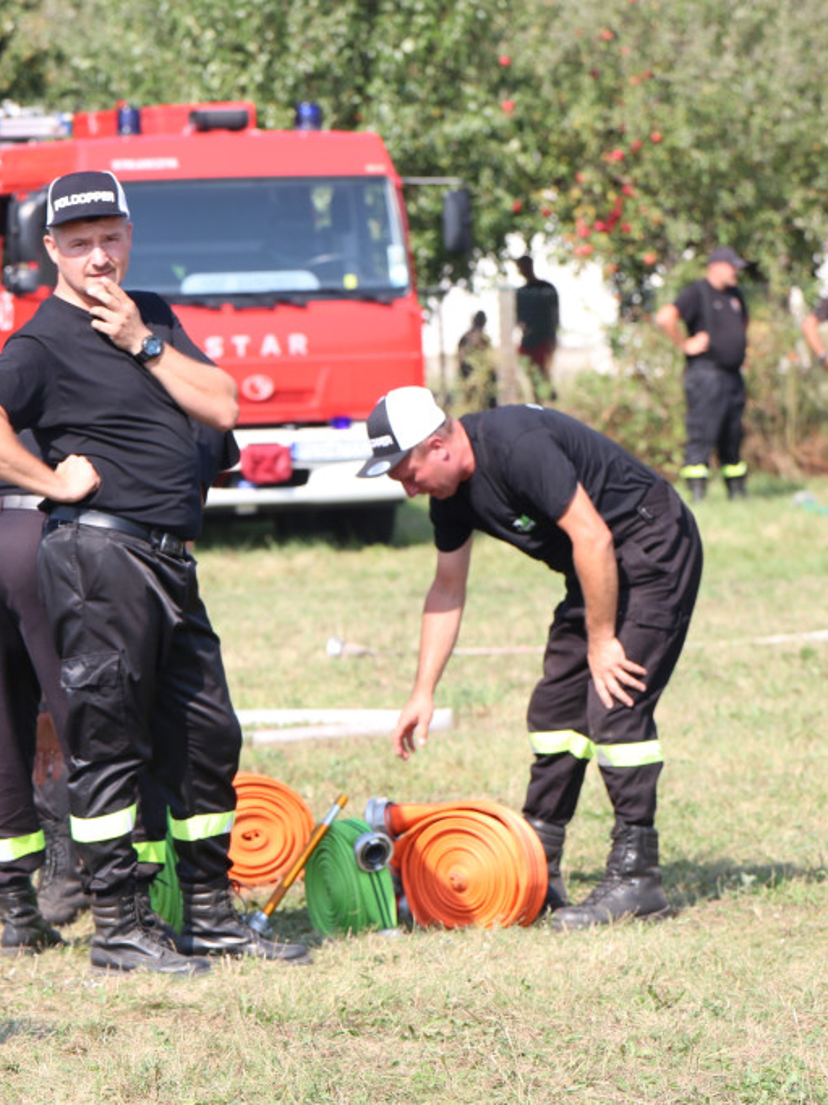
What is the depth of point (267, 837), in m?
13.20
